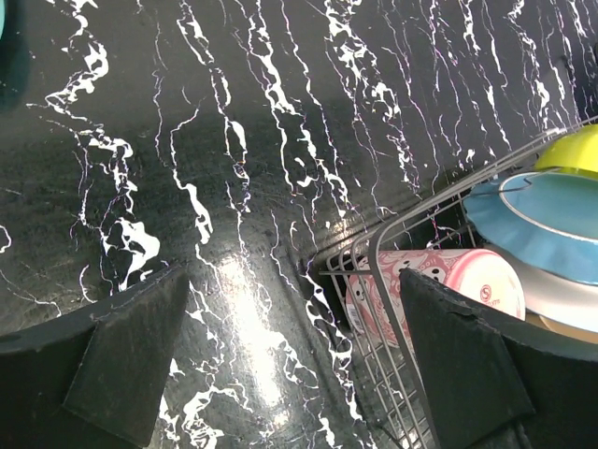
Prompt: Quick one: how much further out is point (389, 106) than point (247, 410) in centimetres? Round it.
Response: around 10 cm

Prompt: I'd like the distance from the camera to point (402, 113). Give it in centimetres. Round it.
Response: around 43 cm

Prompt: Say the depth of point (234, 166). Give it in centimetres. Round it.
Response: around 33 cm

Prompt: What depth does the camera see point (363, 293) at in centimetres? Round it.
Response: around 32 cm

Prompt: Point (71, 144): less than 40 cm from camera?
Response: yes

